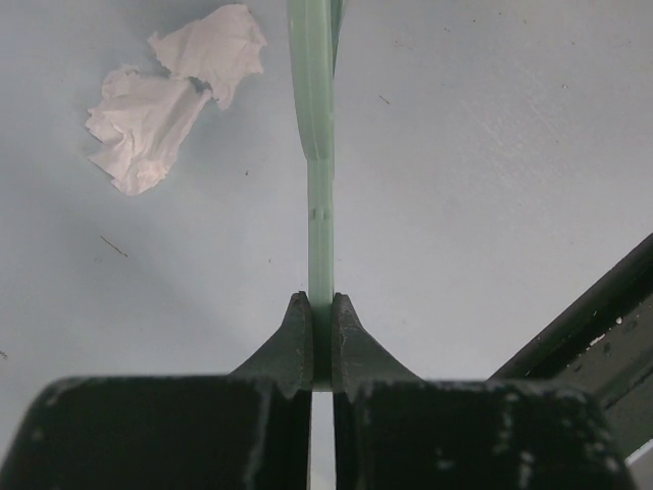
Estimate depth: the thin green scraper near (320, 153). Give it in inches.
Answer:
4.8 inches.
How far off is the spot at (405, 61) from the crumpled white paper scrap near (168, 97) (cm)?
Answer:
17.1 centimeters.
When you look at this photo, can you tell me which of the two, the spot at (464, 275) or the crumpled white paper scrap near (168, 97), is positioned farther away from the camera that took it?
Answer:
The spot at (464, 275).
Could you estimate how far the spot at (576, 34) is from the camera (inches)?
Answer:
11.4 inches.
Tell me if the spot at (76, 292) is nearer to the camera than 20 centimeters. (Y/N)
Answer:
N.
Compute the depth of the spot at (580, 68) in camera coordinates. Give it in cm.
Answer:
29.4 centimeters.
